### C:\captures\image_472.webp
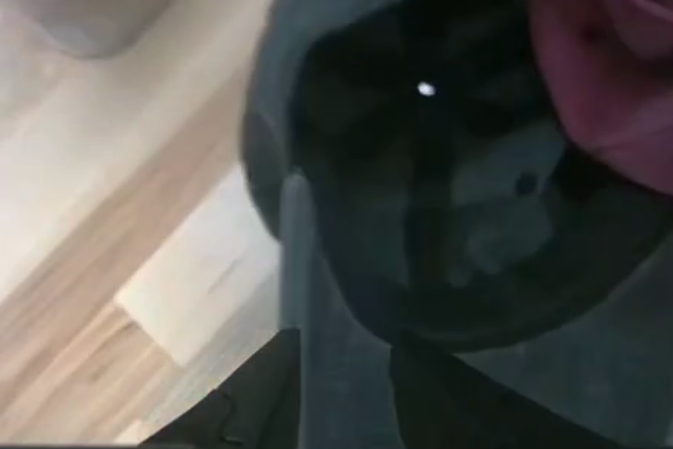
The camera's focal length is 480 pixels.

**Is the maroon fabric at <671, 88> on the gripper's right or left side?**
right

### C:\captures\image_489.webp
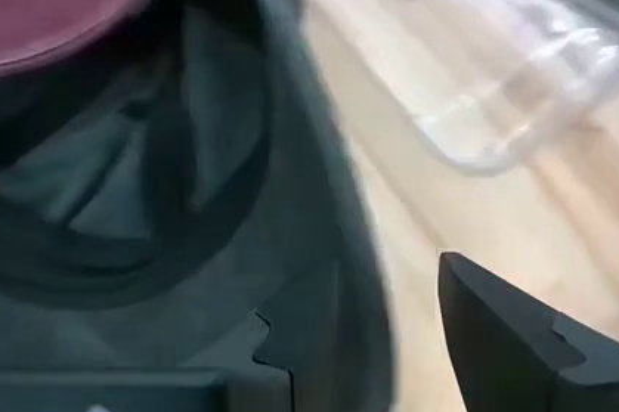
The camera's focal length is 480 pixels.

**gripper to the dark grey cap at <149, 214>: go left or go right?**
left

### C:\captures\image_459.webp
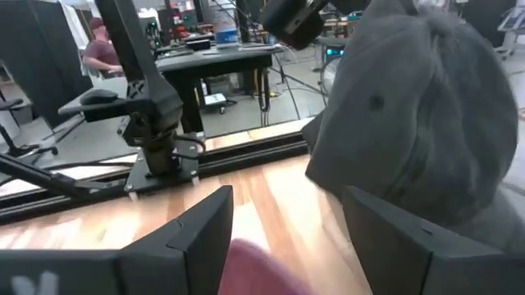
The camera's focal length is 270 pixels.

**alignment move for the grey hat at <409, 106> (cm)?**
right by 8 centimeters, then up by 2 centimeters

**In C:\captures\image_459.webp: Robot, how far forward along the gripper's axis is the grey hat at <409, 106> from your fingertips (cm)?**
7 centimeters

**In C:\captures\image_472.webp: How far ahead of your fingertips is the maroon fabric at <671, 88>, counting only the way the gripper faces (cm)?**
6 centimeters

